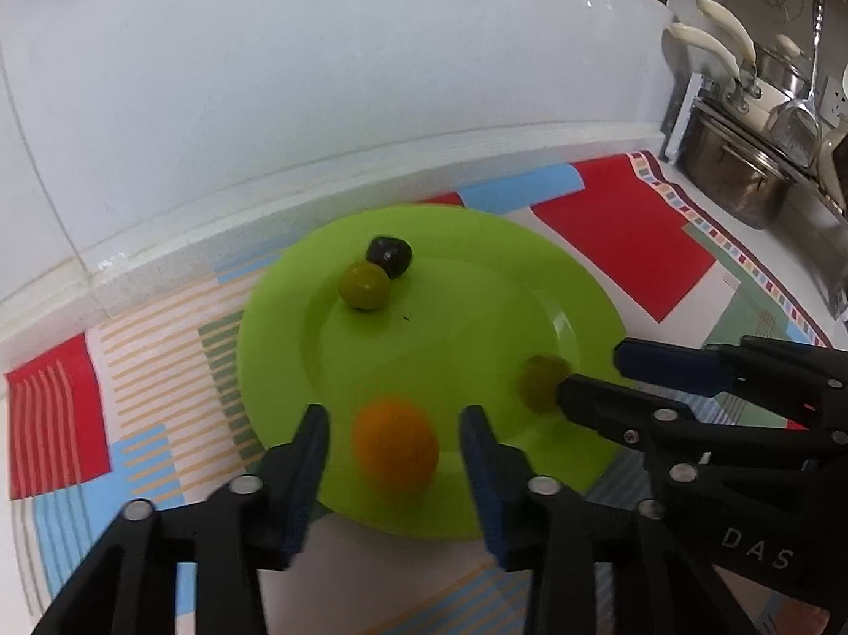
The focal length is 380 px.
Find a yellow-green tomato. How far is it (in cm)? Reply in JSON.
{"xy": [364, 285], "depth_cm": 20.9}
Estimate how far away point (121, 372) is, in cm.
18.5
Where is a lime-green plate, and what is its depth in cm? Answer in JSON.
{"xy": [460, 332], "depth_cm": 21.3}
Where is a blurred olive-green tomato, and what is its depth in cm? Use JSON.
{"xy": [540, 382], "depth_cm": 16.7}
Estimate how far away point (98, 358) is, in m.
0.183
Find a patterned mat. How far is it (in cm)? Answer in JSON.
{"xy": [620, 234], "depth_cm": 29.5}
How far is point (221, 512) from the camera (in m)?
0.064
